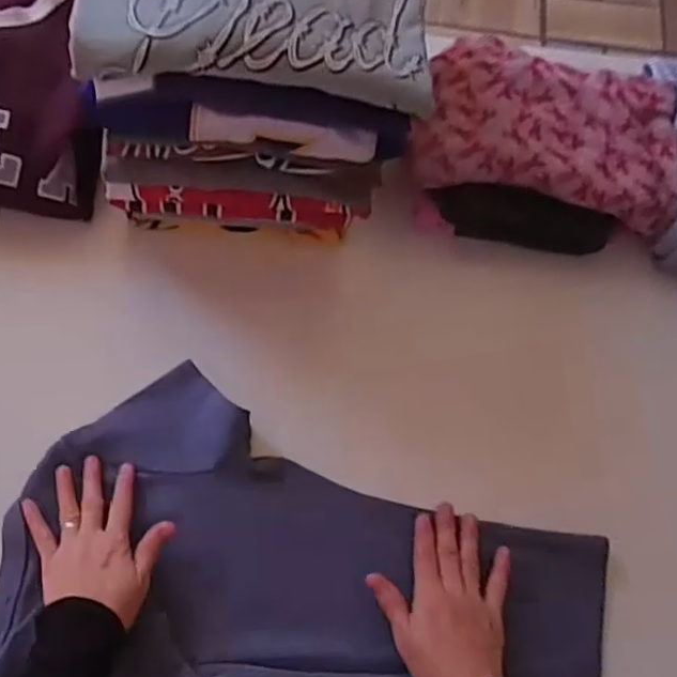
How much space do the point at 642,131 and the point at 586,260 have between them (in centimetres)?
11.4

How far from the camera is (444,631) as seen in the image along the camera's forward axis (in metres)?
0.49

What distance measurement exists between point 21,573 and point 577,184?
564 mm

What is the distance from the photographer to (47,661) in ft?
1.28

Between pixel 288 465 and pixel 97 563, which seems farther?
pixel 288 465

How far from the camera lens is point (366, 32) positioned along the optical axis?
480mm

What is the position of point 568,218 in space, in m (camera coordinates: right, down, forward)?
(0.189, -0.098, 0.652)

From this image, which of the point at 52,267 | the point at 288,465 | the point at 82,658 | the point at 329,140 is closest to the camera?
the point at 82,658

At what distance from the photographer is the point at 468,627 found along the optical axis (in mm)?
497

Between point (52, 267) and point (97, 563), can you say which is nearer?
point (97, 563)

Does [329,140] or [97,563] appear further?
[329,140]

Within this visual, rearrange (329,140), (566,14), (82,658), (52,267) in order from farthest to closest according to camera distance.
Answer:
(566,14)
(52,267)
(329,140)
(82,658)

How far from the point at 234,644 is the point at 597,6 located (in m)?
1.84

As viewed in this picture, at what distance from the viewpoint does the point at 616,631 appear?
2.754ft

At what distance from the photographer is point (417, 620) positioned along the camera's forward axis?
1.638 ft

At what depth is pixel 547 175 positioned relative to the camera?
62.9 cm

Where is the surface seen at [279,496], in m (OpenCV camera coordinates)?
(-0.053, 0.136, 0.553)

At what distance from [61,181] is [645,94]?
520 mm

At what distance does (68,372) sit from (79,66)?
298mm

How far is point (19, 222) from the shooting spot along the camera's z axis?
23.88 inches

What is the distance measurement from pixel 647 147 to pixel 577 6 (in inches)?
55.05

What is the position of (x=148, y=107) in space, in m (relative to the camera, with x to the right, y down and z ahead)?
(-0.137, -0.159, 0.470)

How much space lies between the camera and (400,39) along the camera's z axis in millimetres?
496
